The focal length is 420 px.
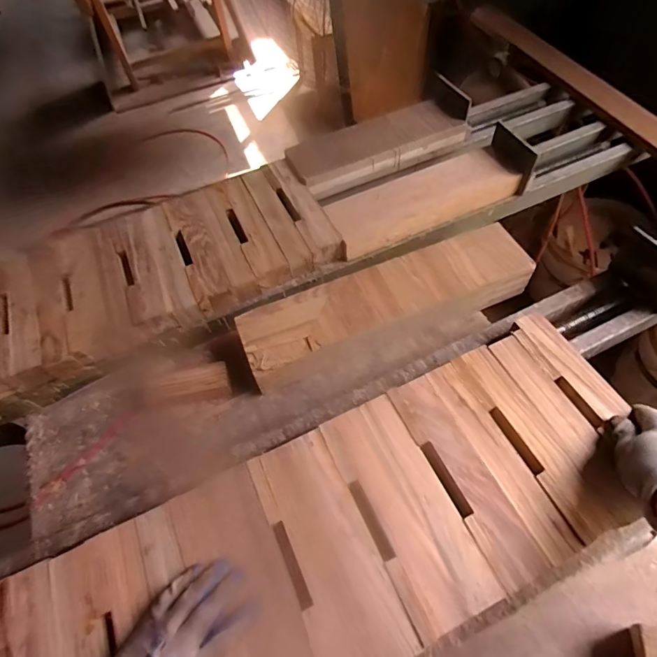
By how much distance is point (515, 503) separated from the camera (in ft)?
1.564

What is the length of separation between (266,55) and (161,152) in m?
0.950

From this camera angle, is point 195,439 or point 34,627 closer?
point 34,627

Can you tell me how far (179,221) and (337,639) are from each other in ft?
2.133

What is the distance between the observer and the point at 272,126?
7.337 ft

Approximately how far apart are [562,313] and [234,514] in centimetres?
56.7

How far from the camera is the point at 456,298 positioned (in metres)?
0.668

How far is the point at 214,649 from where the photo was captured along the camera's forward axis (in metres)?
0.407

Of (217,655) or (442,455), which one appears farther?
(442,455)

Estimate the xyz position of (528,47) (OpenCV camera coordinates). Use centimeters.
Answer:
(45.9, -64.4, 97.3)

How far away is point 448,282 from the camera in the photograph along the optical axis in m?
0.679

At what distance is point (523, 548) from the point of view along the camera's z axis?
0.452 m

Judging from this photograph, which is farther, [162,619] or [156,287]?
[156,287]

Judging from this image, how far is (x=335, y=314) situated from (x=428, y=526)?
0.320 m

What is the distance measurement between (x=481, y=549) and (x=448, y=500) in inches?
2.24

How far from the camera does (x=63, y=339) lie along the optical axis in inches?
24.66

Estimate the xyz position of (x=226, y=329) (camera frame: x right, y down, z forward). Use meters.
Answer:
(-0.173, 0.002, 0.717)

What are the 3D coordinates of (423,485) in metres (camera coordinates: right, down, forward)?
(0.111, 0.185, 0.500)

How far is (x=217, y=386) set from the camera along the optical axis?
25.59 inches

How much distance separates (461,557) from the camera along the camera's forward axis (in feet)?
1.493

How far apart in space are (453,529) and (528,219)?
1.208 meters

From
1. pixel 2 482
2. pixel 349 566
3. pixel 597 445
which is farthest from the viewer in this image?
pixel 2 482

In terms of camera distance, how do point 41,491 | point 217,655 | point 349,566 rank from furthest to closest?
1. point 41,491
2. point 349,566
3. point 217,655
